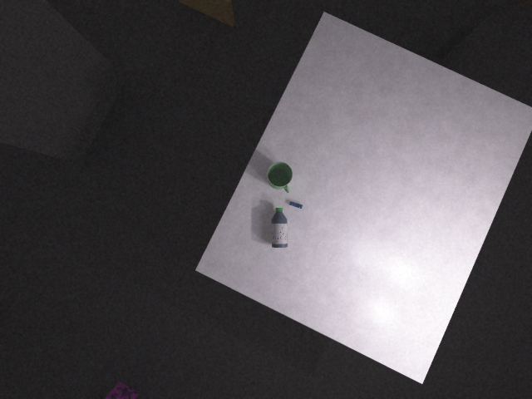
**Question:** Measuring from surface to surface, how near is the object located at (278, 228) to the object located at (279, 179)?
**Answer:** roughly 0.066 m

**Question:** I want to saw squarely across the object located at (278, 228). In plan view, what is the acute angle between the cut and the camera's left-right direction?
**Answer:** roughly 1 deg

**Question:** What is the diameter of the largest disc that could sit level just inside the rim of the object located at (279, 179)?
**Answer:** roughly 0.096 m

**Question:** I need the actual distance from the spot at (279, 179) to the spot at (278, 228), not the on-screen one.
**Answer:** roughly 0.215 m

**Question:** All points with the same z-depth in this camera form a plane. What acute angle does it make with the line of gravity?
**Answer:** roughly 86 deg

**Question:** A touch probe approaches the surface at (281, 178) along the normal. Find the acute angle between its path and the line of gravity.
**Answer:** roughly 0 deg

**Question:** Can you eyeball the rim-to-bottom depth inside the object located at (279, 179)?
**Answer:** roughly 0.118 m

